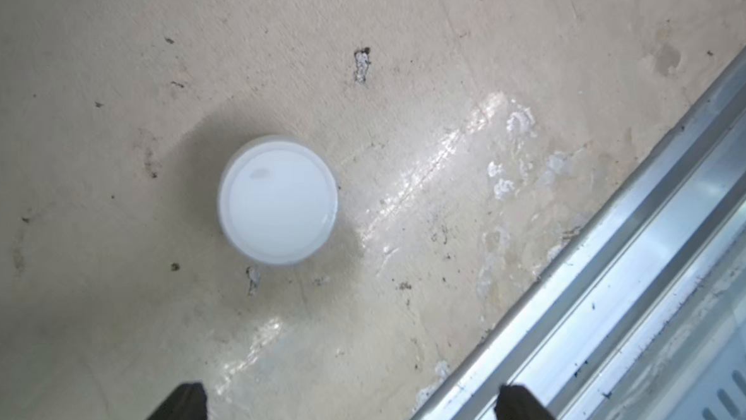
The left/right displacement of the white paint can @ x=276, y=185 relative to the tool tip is 2.1 centimetres to the left.
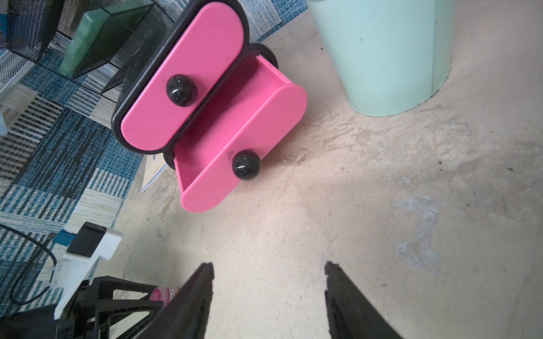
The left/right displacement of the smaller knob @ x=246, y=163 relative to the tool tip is 2.3 centimetres to the left.
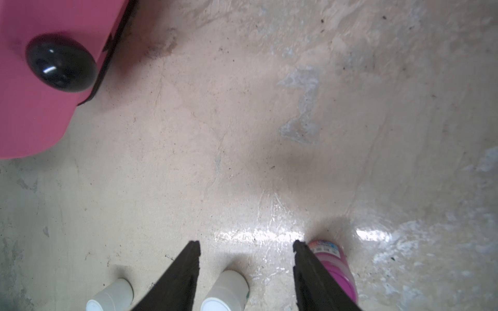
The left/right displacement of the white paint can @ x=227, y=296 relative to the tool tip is 1.6 centimetres to the left.
